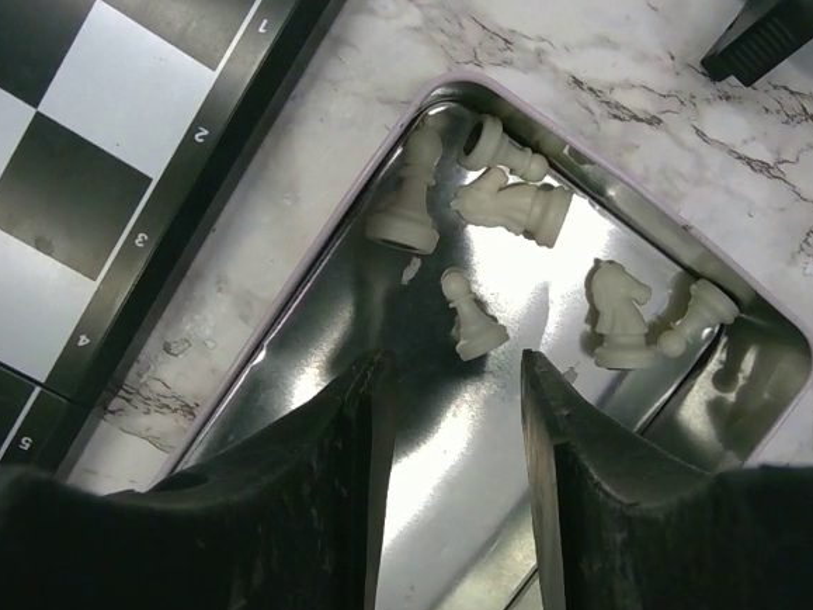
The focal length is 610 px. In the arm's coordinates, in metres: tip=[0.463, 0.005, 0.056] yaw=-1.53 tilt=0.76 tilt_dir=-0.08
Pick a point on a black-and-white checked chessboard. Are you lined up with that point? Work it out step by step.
Black-and-white checked chessboard: at (87, 62)
Going straight down, the gripper lands at: (447, 333)
Offset right in the image ≈ -0.089 m
Offset up in the image ≈ 0.075 m
Image right, in the arm's axes = (cos(yaw), sin(yaw)) = (cos(-1.53), sin(-1.53)) = (0.041, -0.999)
Image up, in the arm's axes = (-sin(yaw), cos(yaw)) = (0.999, 0.041)
Move = offset right × image right + offset up × image up = -0.089 × (0.041, -0.999) + 0.075 × (0.999, 0.041) = (0.071, 0.092) m
New position = tip + move = (0.463, 0.005) + (0.071, 0.092) = (0.534, 0.097) m
Length of the move = √(0.071² + 0.092²) = 0.116 m
Lined up (within 0.02 m)? 0.116 ≥ 0.02, so no
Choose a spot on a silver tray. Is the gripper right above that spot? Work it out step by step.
Silver tray: at (361, 302)
Going straight down, the gripper lands at: (447, 333)
Offset right in the image ≈ -0.026 m
Offset up in the image ≈ 0.010 m
Image right, in the arm's axes = (cos(yaw), sin(yaw)) = (cos(-1.53), sin(-1.53)) = (0.041, -0.999)
Image up, in the arm's axes = (-sin(yaw), cos(yaw)) = (0.999, 0.041)
Move = offset right × image right + offset up × image up = -0.026 × (0.041, -0.999) + 0.010 × (0.999, 0.041) = (0.009, 0.026) m
New position = tip + move = (0.463, 0.005) + (0.009, 0.026) = (0.472, 0.031) m
Length of the move = √(0.009² + 0.026²) = 0.028 m
Lined up (within 0.02 m)? 0.028 ≥ 0.02, so no
